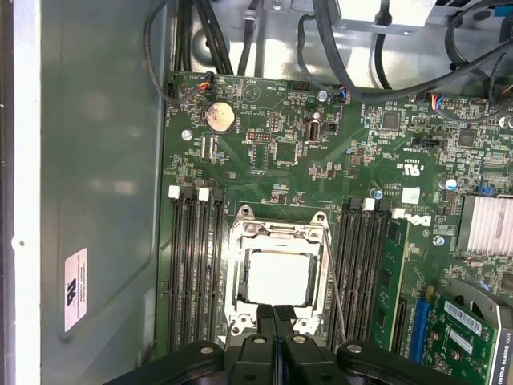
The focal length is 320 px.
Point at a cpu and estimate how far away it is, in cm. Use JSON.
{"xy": [278, 278], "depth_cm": 23.7}
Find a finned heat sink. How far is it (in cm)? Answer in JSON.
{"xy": [485, 224], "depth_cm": 23.3}
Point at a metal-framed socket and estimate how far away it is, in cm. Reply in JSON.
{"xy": [241, 273], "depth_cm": 24.3}
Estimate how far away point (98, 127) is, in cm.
13.9
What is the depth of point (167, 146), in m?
0.23
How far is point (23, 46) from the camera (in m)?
0.08
